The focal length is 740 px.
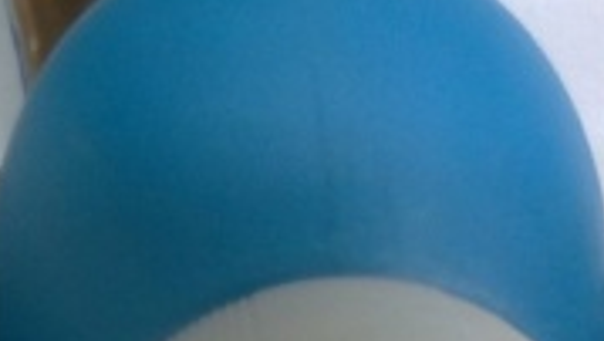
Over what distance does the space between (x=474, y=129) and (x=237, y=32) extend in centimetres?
2.8

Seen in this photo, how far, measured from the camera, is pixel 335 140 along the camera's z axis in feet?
0.256

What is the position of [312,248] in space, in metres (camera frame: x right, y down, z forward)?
(0.001, 0.008, 0.075)

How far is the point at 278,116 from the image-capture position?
78 millimetres

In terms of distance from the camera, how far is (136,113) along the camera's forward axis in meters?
0.079

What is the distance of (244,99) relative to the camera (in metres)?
0.078

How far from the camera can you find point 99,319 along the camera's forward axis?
0.076 m

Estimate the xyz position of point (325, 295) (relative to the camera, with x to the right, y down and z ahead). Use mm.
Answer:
(2, 12, 72)

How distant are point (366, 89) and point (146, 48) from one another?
25mm

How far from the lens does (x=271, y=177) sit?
0.250 ft

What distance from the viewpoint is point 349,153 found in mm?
78

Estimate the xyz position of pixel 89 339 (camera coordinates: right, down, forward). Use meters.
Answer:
(-0.023, 0.018, 0.076)

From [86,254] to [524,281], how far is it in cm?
4.8

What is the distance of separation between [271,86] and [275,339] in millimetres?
27

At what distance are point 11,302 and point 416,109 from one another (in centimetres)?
5.0

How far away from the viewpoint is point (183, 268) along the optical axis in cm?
7.5

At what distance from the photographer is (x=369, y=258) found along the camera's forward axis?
0.249 feet
